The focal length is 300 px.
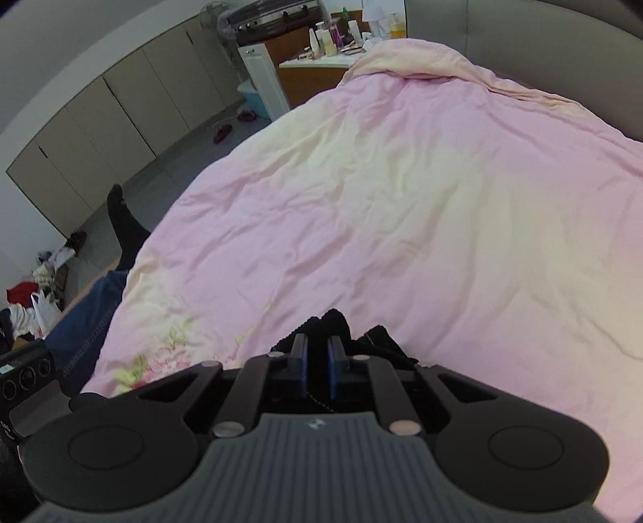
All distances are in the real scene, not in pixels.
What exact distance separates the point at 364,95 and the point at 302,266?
473 mm

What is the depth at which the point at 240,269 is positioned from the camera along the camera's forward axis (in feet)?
1.545

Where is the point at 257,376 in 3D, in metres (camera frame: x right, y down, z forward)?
(-0.017, 0.031, 0.081)

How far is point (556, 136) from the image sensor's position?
388 millimetres

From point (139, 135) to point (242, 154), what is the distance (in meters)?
2.554

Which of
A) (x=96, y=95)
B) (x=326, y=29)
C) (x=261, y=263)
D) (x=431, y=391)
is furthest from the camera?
(x=96, y=95)

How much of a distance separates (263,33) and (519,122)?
148.5 cm

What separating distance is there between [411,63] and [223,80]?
258.8 centimetres

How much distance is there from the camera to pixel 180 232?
57.0 cm

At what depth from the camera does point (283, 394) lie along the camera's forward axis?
0.090m

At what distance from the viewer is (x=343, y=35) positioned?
1.182 metres

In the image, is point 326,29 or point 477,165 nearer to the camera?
point 477,165

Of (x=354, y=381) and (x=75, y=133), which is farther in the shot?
(x=75, y=133)

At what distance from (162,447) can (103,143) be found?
3195 millimetres

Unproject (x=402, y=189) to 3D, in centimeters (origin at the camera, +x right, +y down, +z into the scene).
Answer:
(13.5, -12.5, 44.7)

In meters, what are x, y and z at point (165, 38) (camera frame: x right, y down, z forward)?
(-1.371, -2.104, 1.857)

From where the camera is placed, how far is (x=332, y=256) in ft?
1.392

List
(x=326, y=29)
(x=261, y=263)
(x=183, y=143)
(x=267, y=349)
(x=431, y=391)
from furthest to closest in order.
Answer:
(x=183, y=143), (x=326, y=29), (x=261, y=263), (x=267, y=349), (x=431, y=391)

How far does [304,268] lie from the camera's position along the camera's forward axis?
429 mm

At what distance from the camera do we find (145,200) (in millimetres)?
2265

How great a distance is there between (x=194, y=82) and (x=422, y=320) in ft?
9.881

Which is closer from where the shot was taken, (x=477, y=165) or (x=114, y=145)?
(x=477, y=165)

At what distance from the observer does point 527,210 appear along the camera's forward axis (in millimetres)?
348
